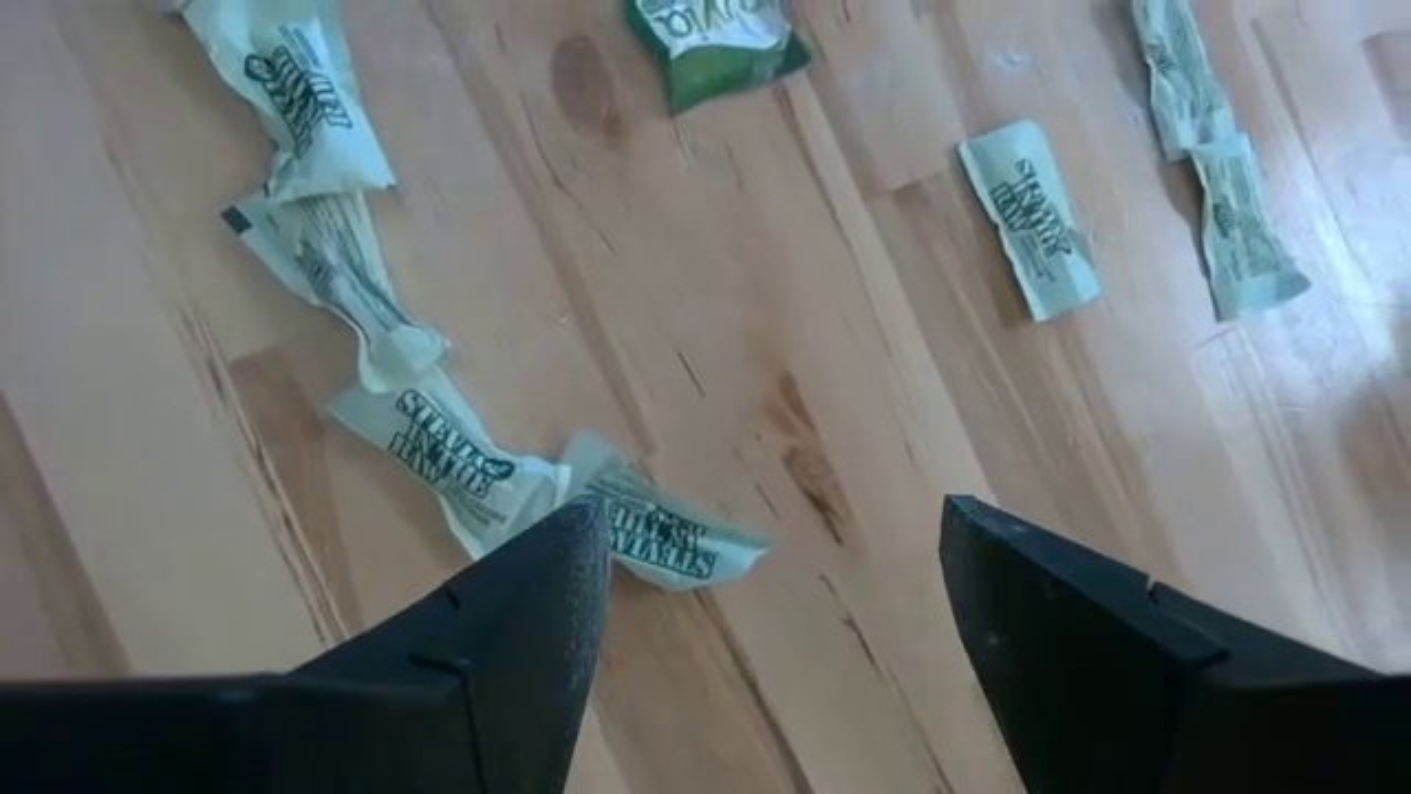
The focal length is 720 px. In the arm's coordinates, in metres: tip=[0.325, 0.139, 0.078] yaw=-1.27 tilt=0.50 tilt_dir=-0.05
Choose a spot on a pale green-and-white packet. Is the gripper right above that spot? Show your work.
Pale green-and-white packet: pixel (688, 552)
Spot straight below the gripper: (696, 502)
Gap right in the image ≈ -0.002 m
Gap up in the image ≈ -0.013 m
Image right, in the arm's axes = (cos(yaw), sin(yaw)) = (cos(-1.27), sin(-1.27)) = (0.296, -0.955)
Image up, in the arm's axes = (-sin(yaw), cos(yaw)) = (0.955, 0.296)
Move = gap right × image right + gap up × image up = -0.002 × (0.296, -0.955) + (-0.013) × (0.955, 0.296) = (-0.013, -0.002) m
Goal = tip + move = (0.325, 0.139) + (-0.013, -0.002) = (0.312, 0.137) m
Distance to move = √((-0.013)² + (-0.002)²) = 0.013 m
Lined up (within 0.02 m)? 0.013 < 0.02, so yes
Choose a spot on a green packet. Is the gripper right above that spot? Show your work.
Green packet: pixel (722, 43)
Spot straight below the gripper: (696, 502)
Gap right in the image ≈ 0.007 m
Gap up in the image ≈ 0.130 m
Image right, in the arm's axes = (cos(yaw), sin(yaw)) = (cos(-1.27), sin(-1.27)) = (0.296, -0.955)
Image up, in the arm's axes = (-sin(yaw), cos(yaw)) = (0.955, 0.296)
Move = gap right × image right + gap up × image up = 0.007 × (0.296, -0.955) + 0.130 × (0.955, 0.296) = (0.126, 0.032) m
Goal = tip + move = (0.325, 0.139) + (0.126, 0.032) = (0.451, 0.171) m
Distance to move = √(0.126² + 0.032²) = 0.130 m
Lined up (within 0.02 m)? 0.130 ≥ 0.02, so no
